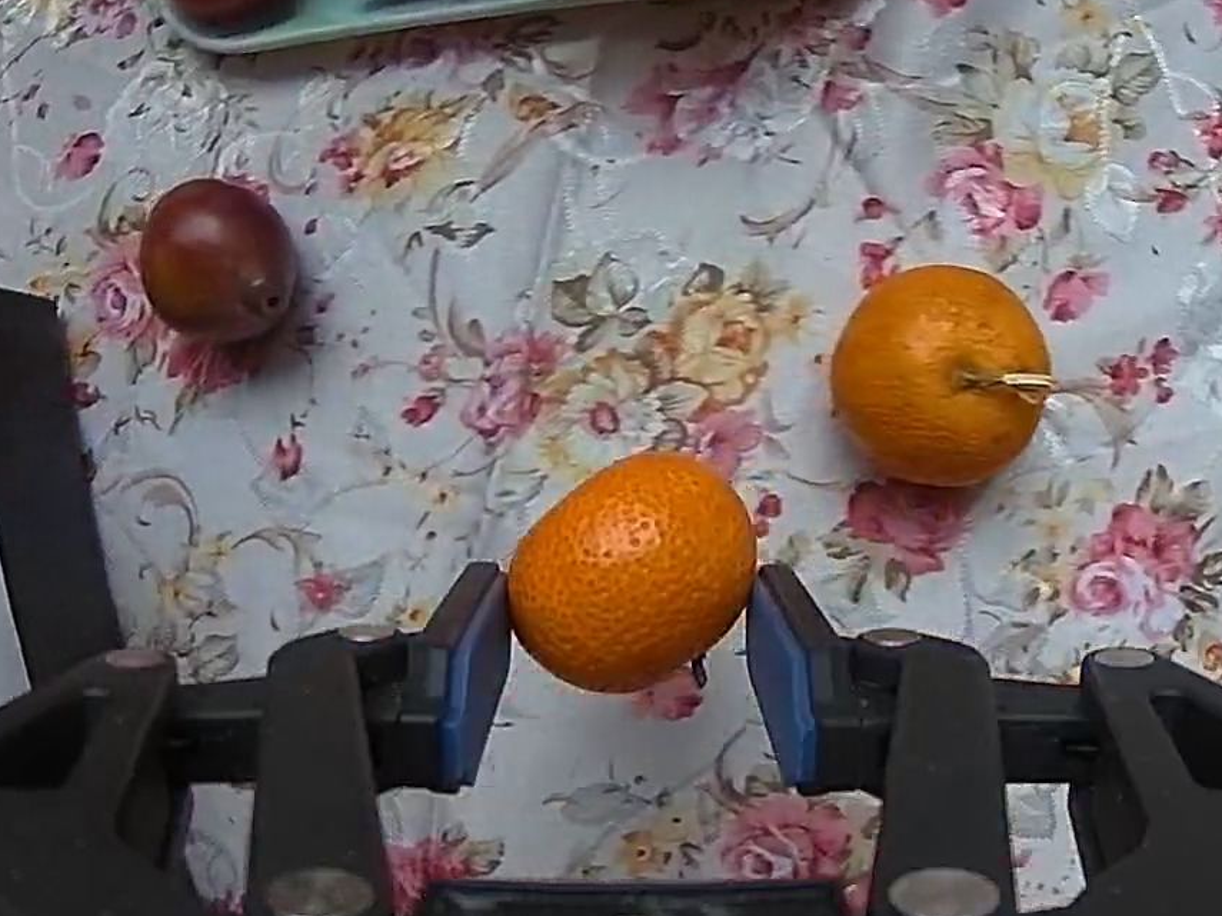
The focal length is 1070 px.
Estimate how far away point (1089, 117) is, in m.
0.216
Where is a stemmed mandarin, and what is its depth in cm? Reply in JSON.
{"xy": [939, 380], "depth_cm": 18.2}
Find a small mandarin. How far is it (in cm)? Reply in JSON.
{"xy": [632, 573], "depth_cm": 12.4}
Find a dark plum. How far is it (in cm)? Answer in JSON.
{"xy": [217, 259], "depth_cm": 20.5}
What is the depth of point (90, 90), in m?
0.246
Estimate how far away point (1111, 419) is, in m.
0.208
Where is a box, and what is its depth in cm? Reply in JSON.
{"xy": [39, 480], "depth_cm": 20.9}
